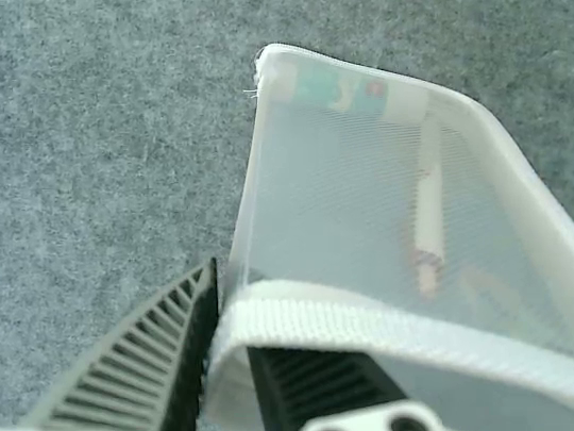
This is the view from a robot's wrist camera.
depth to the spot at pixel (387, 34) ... 0.260 m.
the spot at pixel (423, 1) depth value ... 0.260 m.
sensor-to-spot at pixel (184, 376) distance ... 0.094 m.
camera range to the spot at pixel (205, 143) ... 0.259 m.
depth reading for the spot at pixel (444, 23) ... 0.261 m.
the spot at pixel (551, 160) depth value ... 0.266 m.
